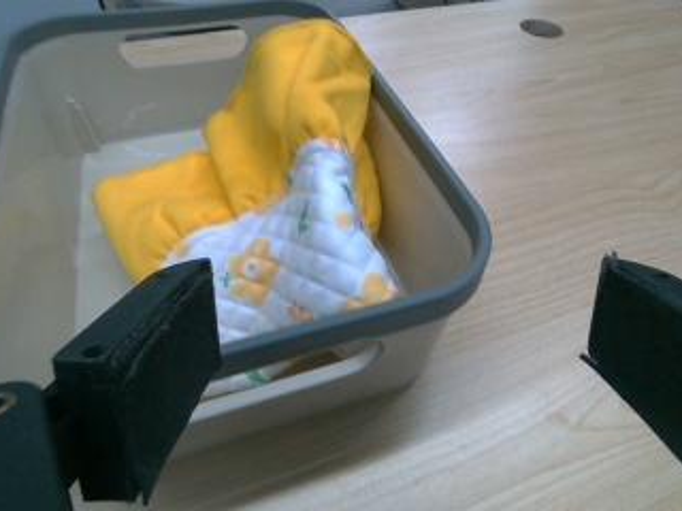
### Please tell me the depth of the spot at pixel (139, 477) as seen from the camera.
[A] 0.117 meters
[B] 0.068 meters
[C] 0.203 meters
B

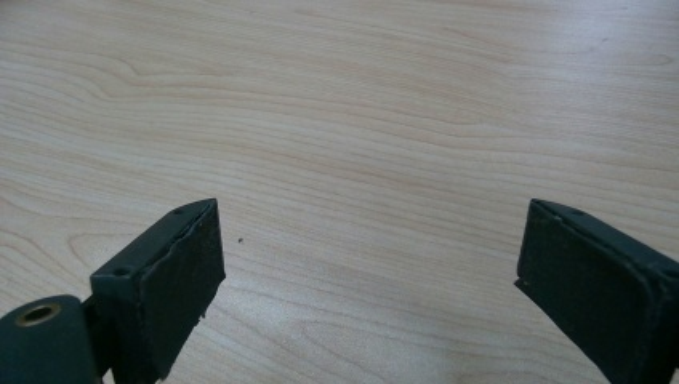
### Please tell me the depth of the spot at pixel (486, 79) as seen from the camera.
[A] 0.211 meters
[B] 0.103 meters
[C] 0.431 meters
A

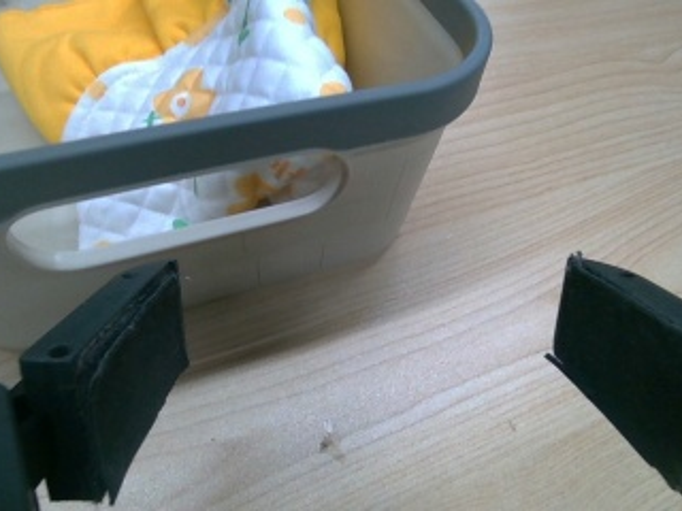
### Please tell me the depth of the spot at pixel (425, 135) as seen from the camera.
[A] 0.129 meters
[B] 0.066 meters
A

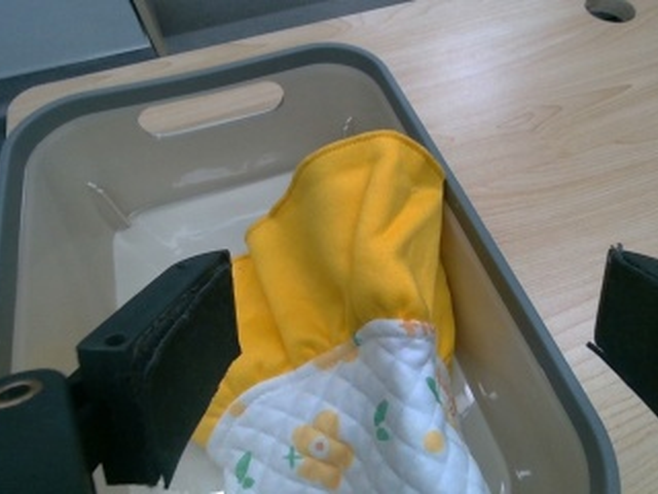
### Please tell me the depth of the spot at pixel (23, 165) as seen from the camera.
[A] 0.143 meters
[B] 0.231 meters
B

